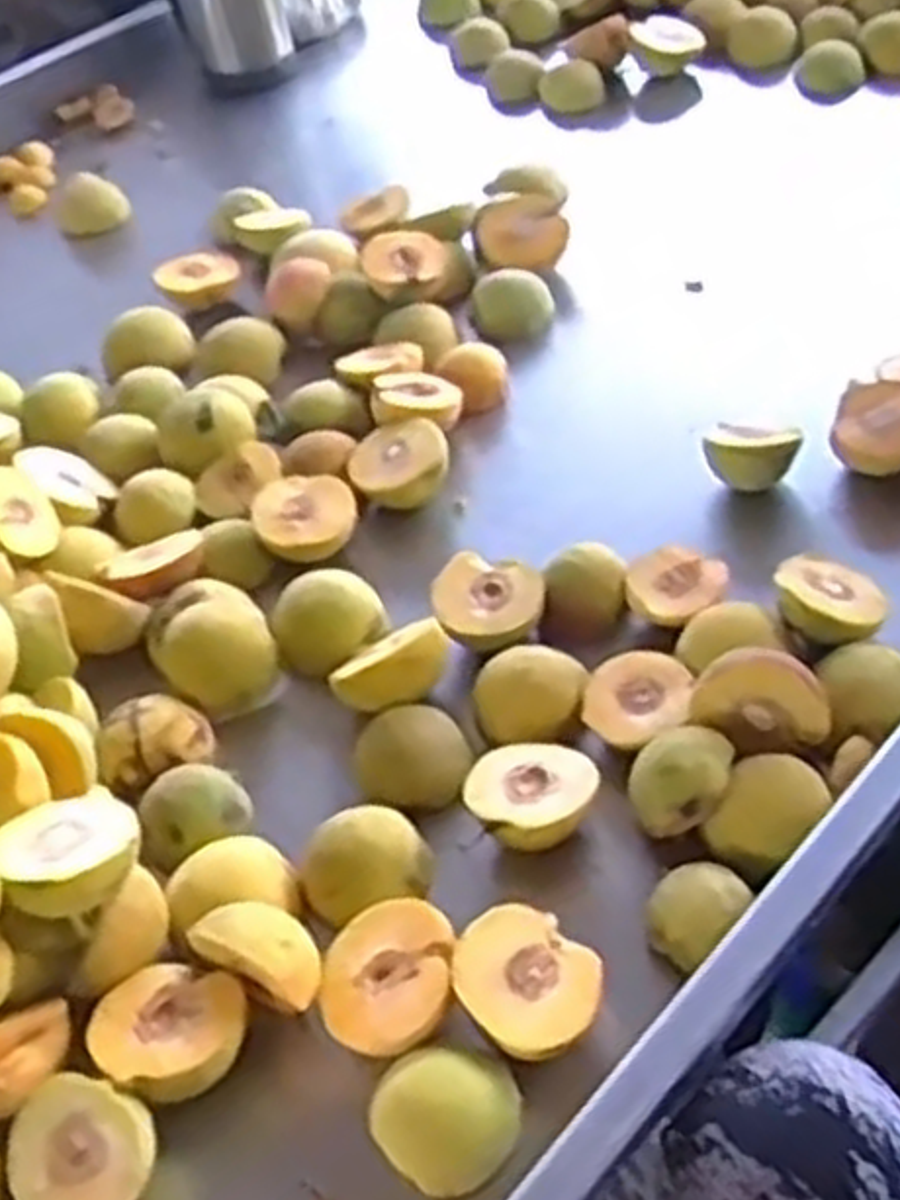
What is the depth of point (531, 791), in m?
0.665
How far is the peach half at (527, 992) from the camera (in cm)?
60.6
